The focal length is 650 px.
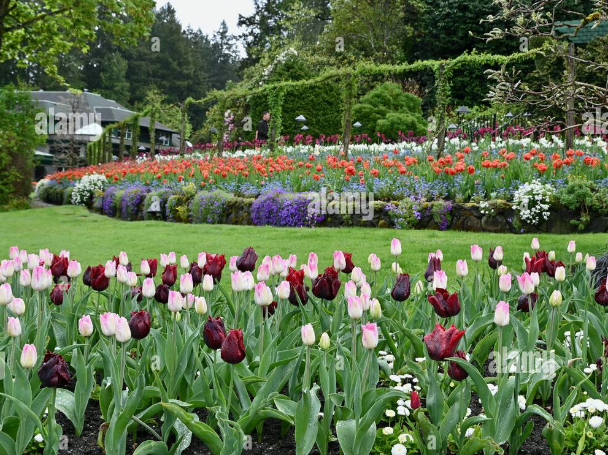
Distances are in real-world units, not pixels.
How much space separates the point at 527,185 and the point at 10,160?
1313 cm

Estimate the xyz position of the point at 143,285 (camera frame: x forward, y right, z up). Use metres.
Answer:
(2.99, -0.72, -0.26)

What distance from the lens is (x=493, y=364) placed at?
9.84 feet

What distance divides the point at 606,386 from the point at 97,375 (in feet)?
7.32

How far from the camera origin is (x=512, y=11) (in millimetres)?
5104

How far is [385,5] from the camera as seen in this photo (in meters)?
27.0

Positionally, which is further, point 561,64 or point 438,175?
point 561,64

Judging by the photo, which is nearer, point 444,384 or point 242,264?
point 444,384

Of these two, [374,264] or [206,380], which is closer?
[206,380]

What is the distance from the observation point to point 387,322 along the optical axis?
304 centimetres

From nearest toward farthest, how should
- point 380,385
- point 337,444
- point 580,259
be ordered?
point 337,444, point 380,385, point 580,259

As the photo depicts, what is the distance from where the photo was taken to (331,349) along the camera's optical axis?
2658 millimetres

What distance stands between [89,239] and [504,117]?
6.91m

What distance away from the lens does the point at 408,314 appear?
3.66m

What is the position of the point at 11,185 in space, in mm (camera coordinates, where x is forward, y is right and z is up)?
(16888, -7355, 1051)

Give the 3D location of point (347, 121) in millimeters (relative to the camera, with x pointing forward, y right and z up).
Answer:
(12872, 867, 2100)

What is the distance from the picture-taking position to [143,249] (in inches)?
348

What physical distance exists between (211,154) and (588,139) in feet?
38.0

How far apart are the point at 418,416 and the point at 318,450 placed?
0.48m

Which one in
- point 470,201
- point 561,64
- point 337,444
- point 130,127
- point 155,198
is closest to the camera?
point 337,444

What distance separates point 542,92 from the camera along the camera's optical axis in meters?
5.30

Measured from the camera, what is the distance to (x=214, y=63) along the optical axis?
66.4 meters

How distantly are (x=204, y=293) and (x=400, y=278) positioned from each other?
107 centimetres
